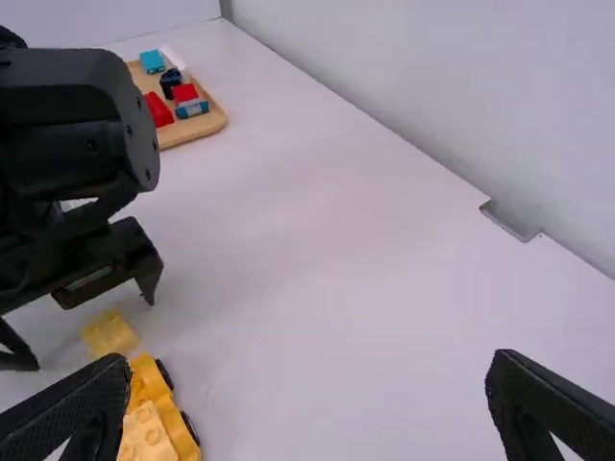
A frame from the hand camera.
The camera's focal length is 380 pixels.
Input: Pushing it toward the image centre, which direction does the yellow block at (x=110, y=332) go: left or right?
Output: right
Input: After turning this image 90 degrees to the left, is the yellow block at (x=110, y=332) in the bottom or top half?
Output: bottom
